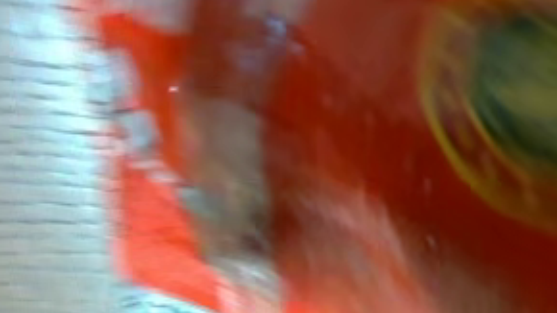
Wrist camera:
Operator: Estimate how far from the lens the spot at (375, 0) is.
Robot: ~0.103m.
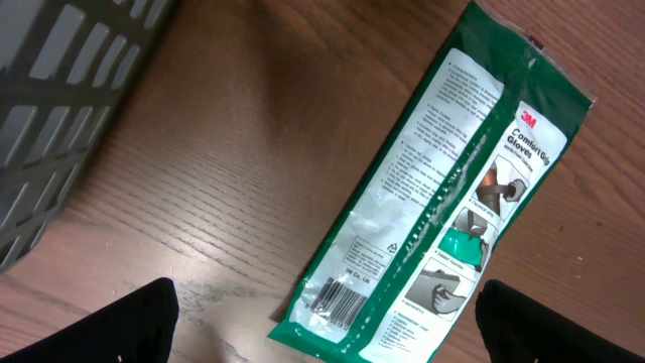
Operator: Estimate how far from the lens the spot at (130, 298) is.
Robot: ~0.079m.
